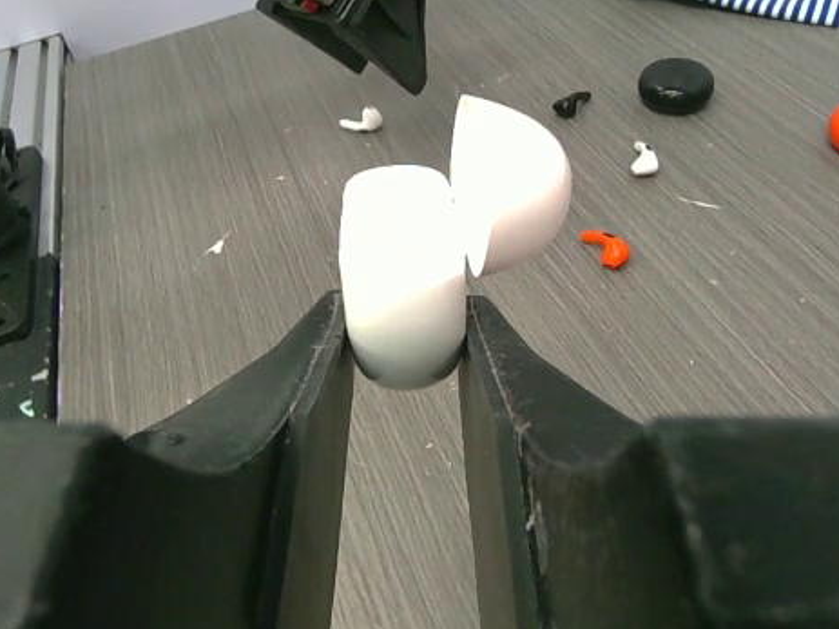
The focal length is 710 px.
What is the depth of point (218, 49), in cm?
63.5
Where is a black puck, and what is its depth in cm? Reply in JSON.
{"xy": [676, 87], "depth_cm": 46.7}
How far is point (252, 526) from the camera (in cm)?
6.1
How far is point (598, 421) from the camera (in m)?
0.080
